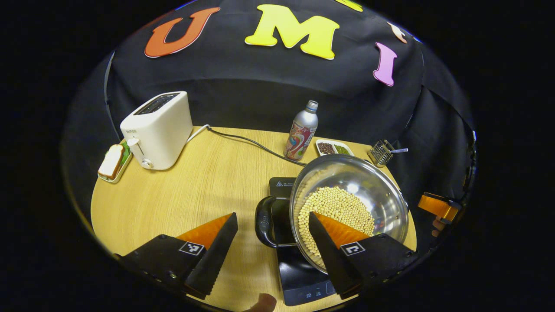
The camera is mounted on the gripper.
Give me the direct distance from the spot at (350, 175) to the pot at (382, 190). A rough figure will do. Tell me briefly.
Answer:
~9 centimetres
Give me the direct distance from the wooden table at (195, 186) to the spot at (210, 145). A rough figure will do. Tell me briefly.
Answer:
~15 centimetres
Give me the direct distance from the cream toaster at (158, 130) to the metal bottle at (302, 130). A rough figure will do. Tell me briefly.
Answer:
~32 centimetres
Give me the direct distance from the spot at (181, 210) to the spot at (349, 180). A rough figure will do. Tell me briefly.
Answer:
~36 centimetres
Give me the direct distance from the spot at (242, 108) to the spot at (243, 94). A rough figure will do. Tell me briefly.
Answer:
~6 centimetres
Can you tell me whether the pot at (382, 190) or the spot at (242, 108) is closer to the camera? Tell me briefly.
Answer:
The pot at (382, 190) is nearer.
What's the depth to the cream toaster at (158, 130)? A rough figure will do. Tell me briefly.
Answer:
The cream toaster at (158, 130) sits about 20 centimetres away.
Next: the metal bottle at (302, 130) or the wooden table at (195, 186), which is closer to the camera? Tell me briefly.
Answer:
The wooden table is nearer.
